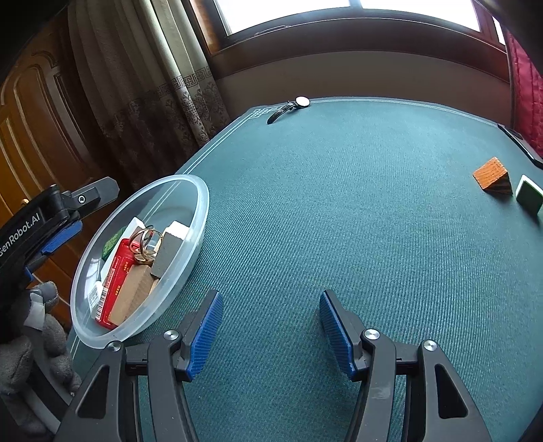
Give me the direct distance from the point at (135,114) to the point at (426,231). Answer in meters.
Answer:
0.962m
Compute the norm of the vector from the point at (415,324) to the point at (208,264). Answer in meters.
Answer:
0.167m
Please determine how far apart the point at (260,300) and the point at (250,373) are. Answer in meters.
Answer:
0.051m
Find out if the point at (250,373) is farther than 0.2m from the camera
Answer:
No
